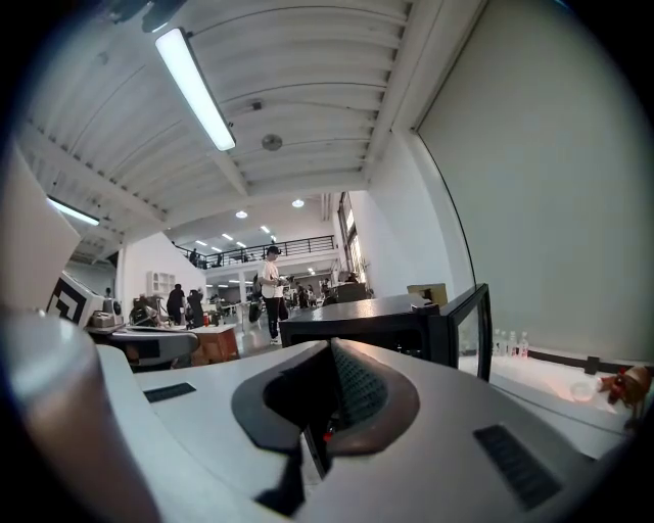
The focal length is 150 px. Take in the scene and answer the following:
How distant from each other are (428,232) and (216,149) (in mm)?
2415

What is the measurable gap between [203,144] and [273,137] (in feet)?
3.108

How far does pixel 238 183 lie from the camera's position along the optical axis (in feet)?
6.255

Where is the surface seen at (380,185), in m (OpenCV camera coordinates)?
(0.767, -1.169, 2.130)

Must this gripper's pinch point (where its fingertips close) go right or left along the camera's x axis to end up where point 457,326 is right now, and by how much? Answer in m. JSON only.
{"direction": "right", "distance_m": 0.225}

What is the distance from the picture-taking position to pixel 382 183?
80.66 inches

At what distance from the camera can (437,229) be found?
1.165 metres

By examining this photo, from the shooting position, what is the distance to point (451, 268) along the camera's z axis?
3.497 feet

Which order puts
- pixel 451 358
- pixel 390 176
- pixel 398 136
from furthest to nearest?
1. pixel 390 176
2. pixel 398 136
3. pixel 451 358

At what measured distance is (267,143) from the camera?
4.091 ft

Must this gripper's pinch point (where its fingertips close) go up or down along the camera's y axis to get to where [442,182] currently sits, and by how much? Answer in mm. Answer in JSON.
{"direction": "up", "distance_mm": 832}

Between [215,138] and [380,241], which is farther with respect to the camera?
[380,241]

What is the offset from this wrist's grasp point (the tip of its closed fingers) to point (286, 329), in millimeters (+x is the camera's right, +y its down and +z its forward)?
(-113, 133, 296)

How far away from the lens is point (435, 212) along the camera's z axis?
115.3cm

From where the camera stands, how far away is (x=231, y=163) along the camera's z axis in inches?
64.82

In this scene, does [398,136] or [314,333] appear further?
[398,136]

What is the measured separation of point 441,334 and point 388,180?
2.126 metres

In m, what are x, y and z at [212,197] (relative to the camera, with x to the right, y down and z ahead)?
(-2.064, -1.143, 2.210)

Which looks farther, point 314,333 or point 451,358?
point 314,333

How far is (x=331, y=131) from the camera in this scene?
5.401 ft

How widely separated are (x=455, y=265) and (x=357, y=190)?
215.4cm

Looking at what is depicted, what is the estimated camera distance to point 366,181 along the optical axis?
8.327 ft

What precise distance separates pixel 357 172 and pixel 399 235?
1517mm

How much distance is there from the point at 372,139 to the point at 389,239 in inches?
58.05

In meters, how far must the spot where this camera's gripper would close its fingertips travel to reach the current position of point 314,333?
0.291

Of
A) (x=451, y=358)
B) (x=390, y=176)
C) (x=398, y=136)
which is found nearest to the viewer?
(x=451, y=358)

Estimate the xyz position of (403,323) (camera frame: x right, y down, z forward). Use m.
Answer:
(0.155, 0.128, 0.297)
